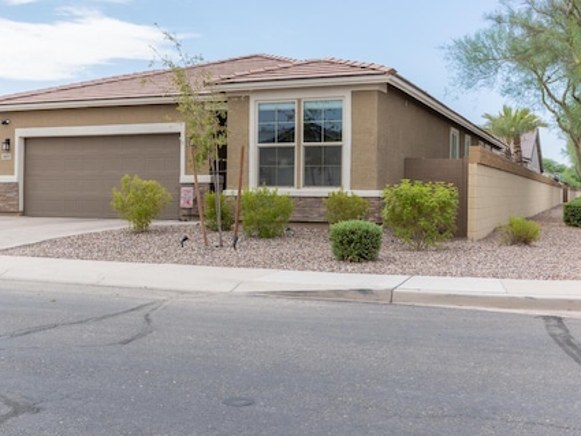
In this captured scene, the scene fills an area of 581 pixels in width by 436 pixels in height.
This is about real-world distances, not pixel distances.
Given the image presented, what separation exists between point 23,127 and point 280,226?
9.82 metres

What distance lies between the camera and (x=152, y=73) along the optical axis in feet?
74.8

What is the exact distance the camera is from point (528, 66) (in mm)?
25923

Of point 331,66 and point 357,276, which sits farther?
point 331,66

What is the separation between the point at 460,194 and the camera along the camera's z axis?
17791mm

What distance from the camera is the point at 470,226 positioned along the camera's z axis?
16.9 metres

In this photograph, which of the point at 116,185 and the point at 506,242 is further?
the point at 116,185

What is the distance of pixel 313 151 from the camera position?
1738 cm

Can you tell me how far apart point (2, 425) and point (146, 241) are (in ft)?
35.6

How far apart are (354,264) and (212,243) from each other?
3.61 meters

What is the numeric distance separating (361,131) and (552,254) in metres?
4.99

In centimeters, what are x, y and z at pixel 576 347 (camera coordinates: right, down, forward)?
(281, 128, 729)

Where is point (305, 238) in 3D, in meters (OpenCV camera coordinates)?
(0.33, 0.45, 15.91)

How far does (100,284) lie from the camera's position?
11.1 metres

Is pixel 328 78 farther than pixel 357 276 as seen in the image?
Yes

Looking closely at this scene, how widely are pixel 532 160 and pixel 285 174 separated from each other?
146ft

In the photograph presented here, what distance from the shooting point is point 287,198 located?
15946mm

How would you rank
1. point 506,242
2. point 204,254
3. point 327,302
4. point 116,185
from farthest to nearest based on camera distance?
point 116,185
point 506,242
point 204,254
point 327,302

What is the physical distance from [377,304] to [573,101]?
87.9 ft

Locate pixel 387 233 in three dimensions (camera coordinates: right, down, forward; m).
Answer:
(2.30, 0.35, 17.14)

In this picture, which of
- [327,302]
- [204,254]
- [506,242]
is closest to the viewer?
[327,302]

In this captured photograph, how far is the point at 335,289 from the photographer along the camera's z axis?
10.4 meters

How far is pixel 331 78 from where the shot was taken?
1649 cm
